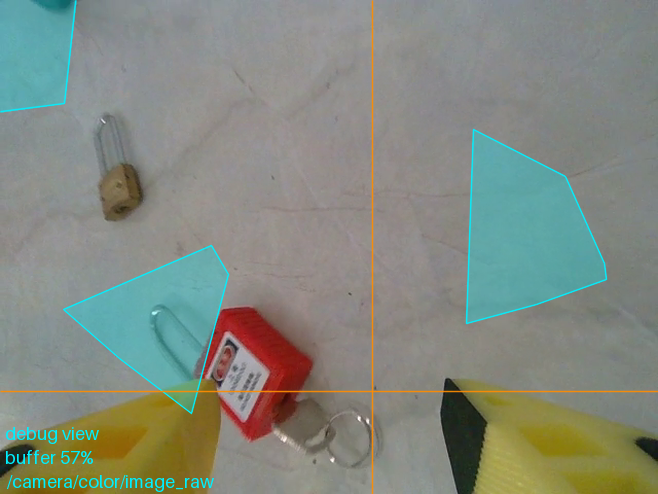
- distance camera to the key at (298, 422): 167 mm
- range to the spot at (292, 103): 195 mm
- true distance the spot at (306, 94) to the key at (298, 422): 147 mm
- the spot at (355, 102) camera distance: 176 mm
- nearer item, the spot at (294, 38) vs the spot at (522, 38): the spot at (522, 38)
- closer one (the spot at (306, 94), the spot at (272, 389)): the spot at (272, 389)
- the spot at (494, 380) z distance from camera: 140 mm
